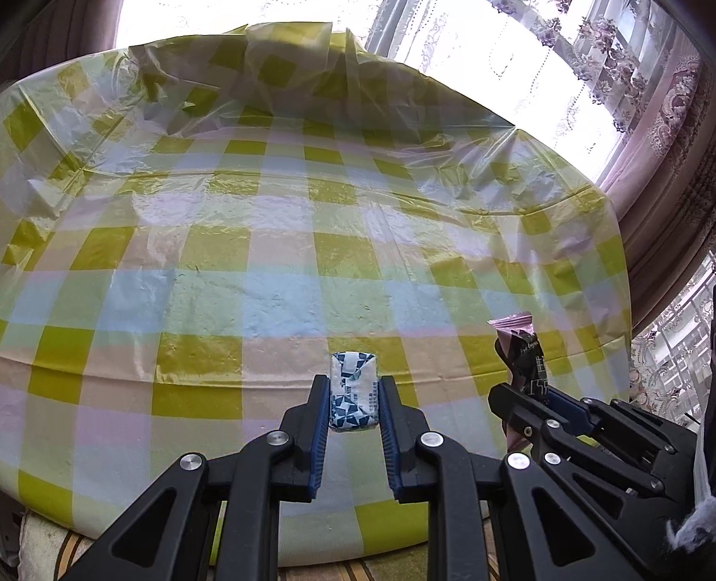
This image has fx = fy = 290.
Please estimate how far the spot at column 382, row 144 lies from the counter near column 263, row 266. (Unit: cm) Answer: 38.3
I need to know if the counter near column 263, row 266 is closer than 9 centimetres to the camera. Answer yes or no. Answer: no
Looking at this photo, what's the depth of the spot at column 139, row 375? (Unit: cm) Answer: 13.1
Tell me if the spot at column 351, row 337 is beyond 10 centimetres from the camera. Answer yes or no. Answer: yes
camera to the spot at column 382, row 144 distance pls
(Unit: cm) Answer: 48.0
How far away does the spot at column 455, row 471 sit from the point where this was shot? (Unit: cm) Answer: 5.8
